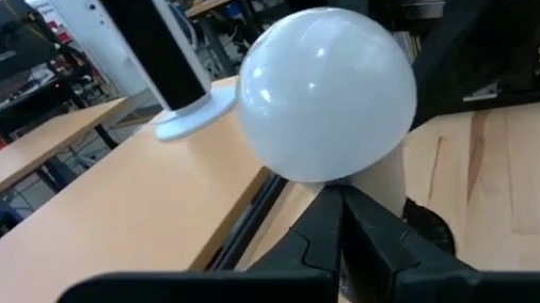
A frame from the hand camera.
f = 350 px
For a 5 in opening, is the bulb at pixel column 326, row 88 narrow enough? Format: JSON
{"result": true}

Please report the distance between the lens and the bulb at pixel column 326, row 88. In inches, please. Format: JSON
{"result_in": 3.7}

